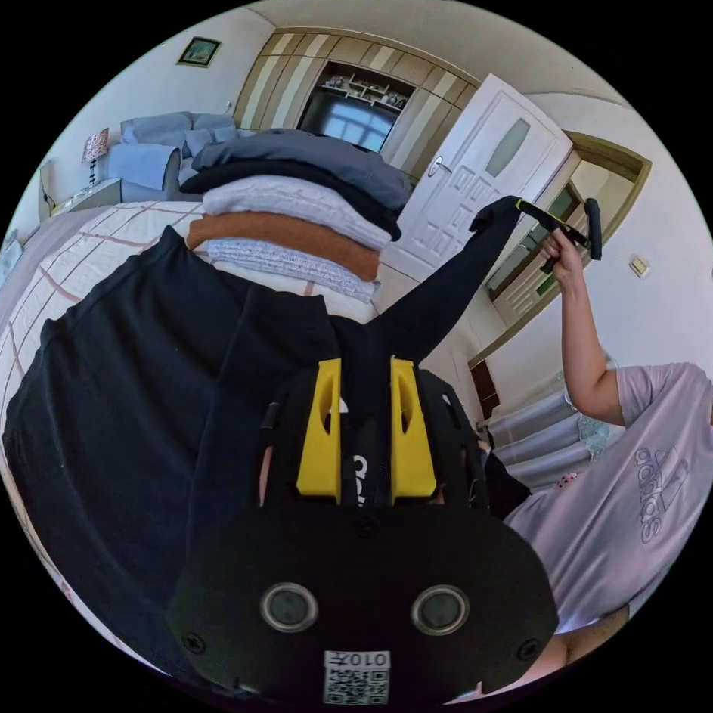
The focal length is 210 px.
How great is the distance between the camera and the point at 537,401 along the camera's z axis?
1021 mm

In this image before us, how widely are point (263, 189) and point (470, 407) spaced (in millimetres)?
1659

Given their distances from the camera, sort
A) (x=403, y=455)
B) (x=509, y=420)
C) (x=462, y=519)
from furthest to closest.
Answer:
(x=509, y=420) → (x=403, y=455) → (x=462, y=519)

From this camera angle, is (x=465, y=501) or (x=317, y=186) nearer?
(x=465, y=501)

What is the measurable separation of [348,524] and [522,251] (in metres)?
4.270

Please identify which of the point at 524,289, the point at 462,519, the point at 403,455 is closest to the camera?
the point at 462,519

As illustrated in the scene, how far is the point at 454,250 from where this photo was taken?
1769 millimetres

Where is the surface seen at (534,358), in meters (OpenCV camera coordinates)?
(1.203, -0.002, 1.137)

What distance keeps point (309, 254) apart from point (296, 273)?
5.4 cm

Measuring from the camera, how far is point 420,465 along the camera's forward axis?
0.066 metres

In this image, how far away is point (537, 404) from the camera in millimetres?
977

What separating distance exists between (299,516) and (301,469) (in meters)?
0.019

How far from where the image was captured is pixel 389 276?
1.861m

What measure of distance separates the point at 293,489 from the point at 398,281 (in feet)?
6.535

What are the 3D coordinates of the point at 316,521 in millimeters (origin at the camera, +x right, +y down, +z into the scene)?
(-11, 44, 46)

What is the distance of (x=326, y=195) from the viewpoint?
0.322m

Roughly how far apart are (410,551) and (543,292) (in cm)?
374.4

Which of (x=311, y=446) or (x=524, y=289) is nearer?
(x=311, y=446)

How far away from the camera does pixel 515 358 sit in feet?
4.147

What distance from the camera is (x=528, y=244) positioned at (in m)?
2.552

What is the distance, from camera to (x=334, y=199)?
32.8 cm

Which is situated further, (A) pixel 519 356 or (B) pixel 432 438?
(A) pixel 519 356

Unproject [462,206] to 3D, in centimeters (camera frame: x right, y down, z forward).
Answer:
(91.8, -132.5, 145.1)
